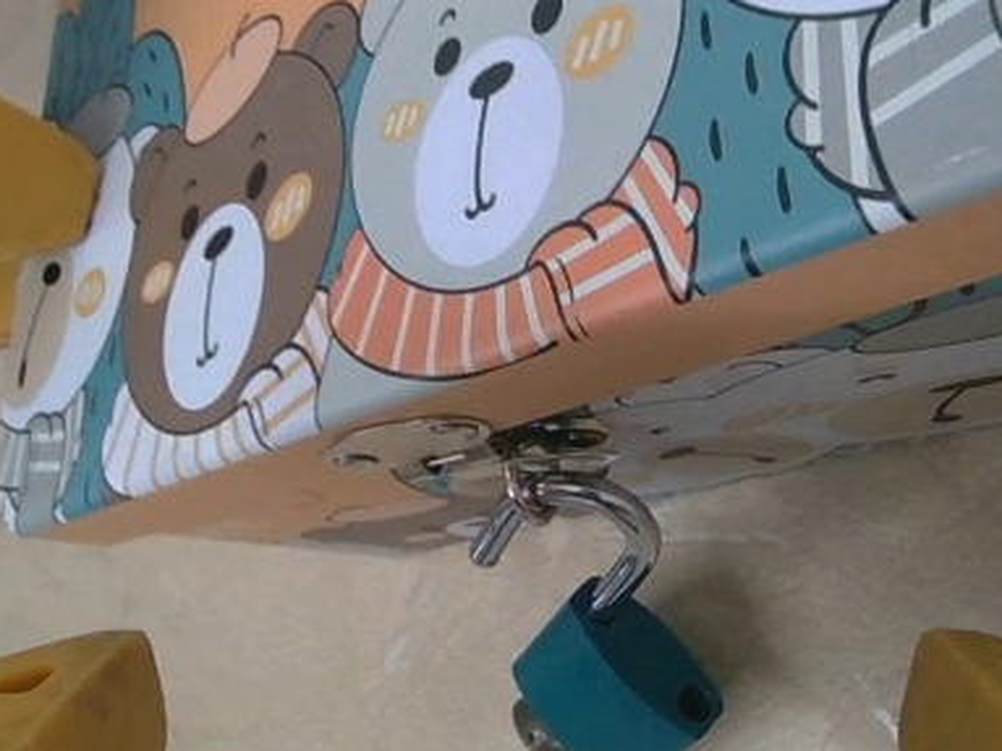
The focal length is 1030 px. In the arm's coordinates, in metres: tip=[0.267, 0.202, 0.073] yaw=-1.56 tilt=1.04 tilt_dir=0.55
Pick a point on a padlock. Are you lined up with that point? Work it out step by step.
Padlock: at (616, 676)
Spot straight below the gripper: (841, 700)
Gap right in the image ~ -0.018 m
Gap up in the image ~ 0.003 m
Image right, in the arm's axes = (cos(yaw), sin(yaw)) = (cos(-1.56), sin(-1.56)) = (0.011, -1.000)
Image up, in the arm's axes = (-sin(yaw), cos(yaw)) = (1.000, 0.011)
Move = gap right * image right + gap up * image up = -0.018 * (0.011, -1.000) + 0.003 * (1.000, 0.011) = (0.003, 0.018) m
New position = tip + move = (0.267, 0.202) + (0.003, 0.018) = (0.270, 0.220) m
Distance to move = sqrt(0.003**2 + 0.018**2) = 0.018 m
Lined up (within 0.02 m)? 0.018 < 0.02, so yes
